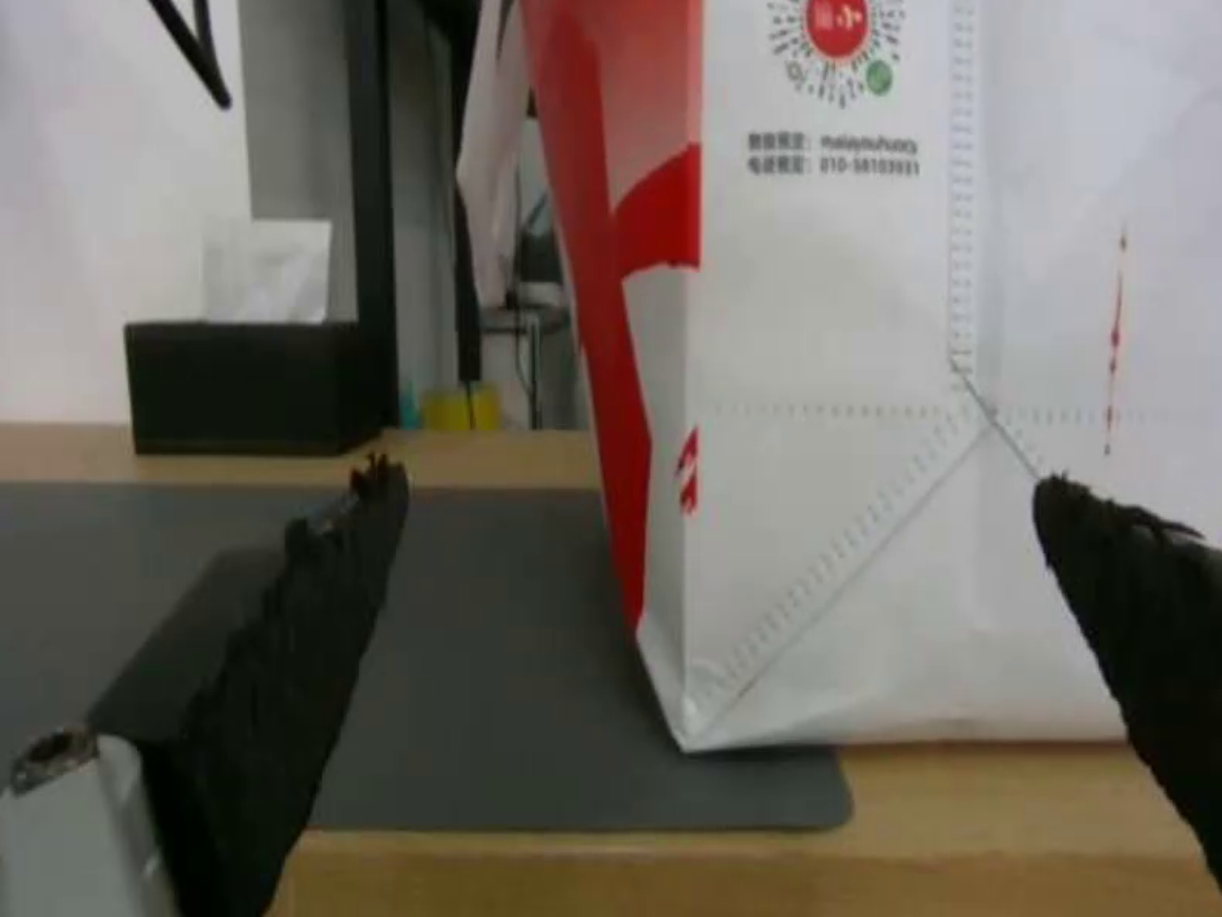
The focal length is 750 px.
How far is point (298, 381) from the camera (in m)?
0.703
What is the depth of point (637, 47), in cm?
26.1
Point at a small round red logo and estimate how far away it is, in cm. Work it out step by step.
Location: (835, 16)
Endpoints: (805, 17), (869, 17)
Apparent size = 869 - 805 = 64 px
True size: about 2.2 cm
Distance = focal length * true size / apparent size = 750 * 2.2 / 64 = 25.8 cm
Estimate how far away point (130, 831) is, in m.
0.064
